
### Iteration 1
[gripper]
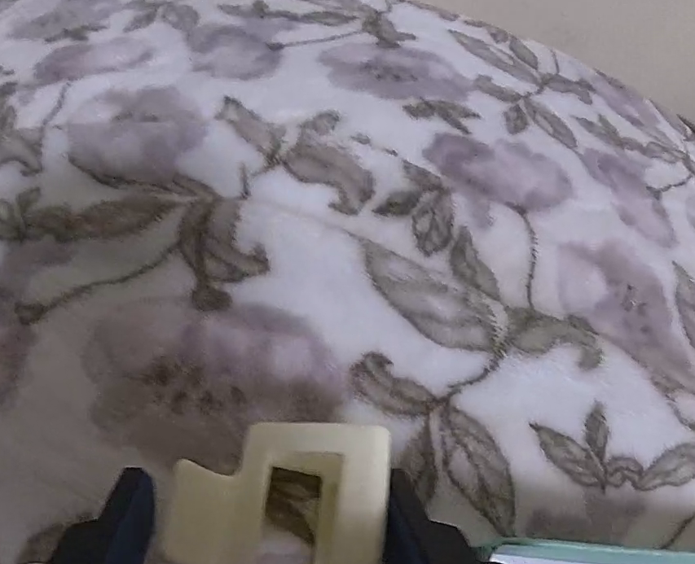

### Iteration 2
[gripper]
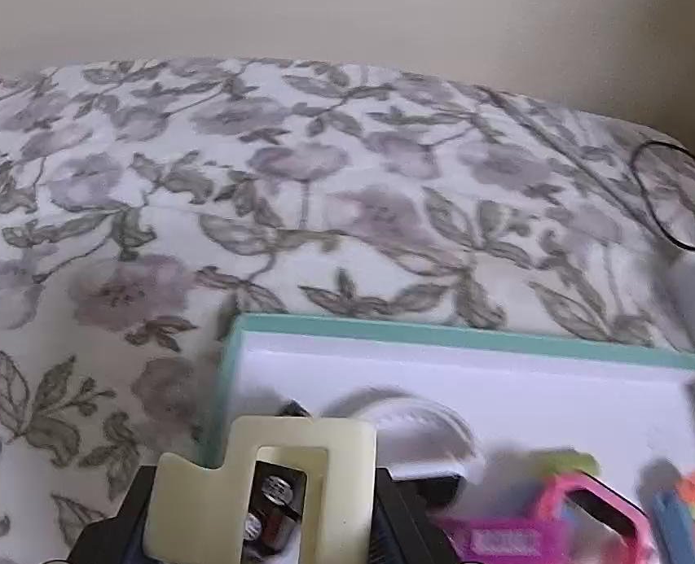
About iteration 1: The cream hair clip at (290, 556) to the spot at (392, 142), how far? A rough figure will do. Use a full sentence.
The cream hair clip at (290, 556) and the spot at (392, 142) sit about 16 cm from each other.
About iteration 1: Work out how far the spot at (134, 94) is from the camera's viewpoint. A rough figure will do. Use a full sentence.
Along the camera's viewing axis, the spot at (134, 94) is 21 cm out.
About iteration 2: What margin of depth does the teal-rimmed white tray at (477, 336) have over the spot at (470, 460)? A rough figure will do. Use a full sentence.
The teal-rimmed white tray at (477, 336) sits deeper in the scene than the spot at (470, 460), by 5 cm.
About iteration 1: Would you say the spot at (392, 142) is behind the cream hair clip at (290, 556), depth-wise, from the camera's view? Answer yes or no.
Yes
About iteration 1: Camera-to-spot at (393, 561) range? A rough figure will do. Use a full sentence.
By my estimate, the spot at (393, 561) is 9 cm from the camera.
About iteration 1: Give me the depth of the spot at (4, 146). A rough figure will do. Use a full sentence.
The z-distance from the camera to the spot at (4, 146) is 18 cm.
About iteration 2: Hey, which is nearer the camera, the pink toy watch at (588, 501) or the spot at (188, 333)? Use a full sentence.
Between the pink toy watch at (588, 501) and the spot at (188, 333), the one closer to the camera is the pink toy watch at (588, 501).
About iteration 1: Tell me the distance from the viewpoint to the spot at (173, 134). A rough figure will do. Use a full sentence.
Looking through the camera, the spot at (173, 134) is about 18 cm away.
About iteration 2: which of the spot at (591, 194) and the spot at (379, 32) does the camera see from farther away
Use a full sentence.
Out of the spot at (591, 194) and the spot at (379, 32), the one further from the camera is the spot at (379, 32).
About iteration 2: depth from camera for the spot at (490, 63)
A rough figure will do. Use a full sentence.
The distance between the lens and the spot at (490, 63) is 46 cm.
